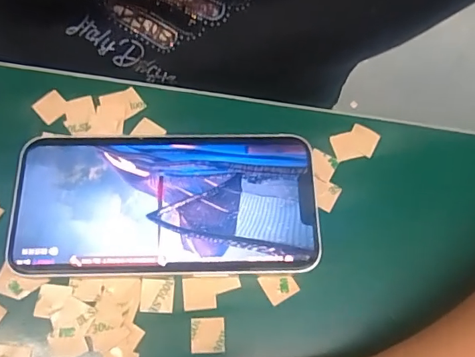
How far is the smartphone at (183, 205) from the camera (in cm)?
22.5
